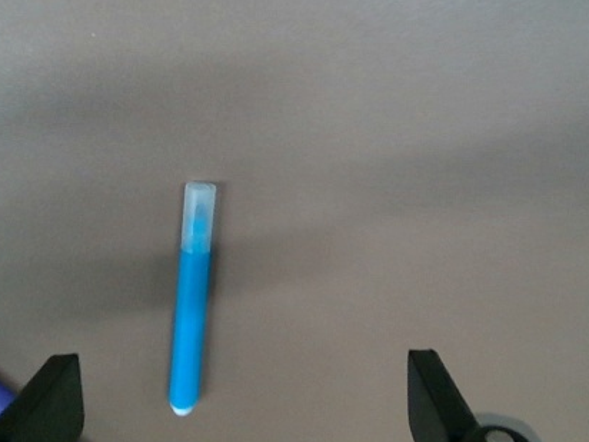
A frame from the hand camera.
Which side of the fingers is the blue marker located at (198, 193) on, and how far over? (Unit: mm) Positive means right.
-31
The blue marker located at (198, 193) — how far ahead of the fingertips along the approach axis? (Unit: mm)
125
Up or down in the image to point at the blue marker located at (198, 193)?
up
